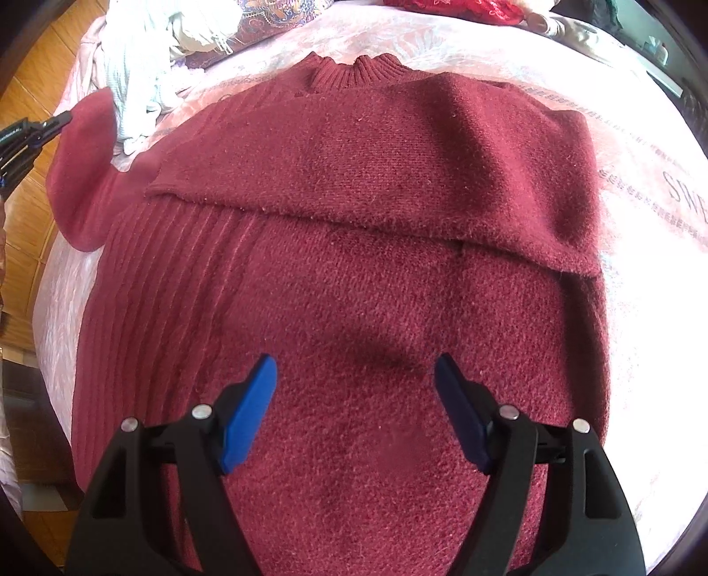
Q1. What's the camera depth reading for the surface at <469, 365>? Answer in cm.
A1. about 12.1 centimeters

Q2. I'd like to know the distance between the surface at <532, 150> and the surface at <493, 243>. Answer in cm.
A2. about 9.2 centimeters

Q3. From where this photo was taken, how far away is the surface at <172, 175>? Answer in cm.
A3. about 21.8 centimeters

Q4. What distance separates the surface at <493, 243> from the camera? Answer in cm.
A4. about 12.0 centimeters

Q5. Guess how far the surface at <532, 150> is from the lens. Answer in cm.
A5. about 13.8 centimeters

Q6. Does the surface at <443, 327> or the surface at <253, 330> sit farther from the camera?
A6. the surface at <253, 330>

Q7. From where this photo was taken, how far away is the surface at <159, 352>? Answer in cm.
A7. about 16.1 centimeters

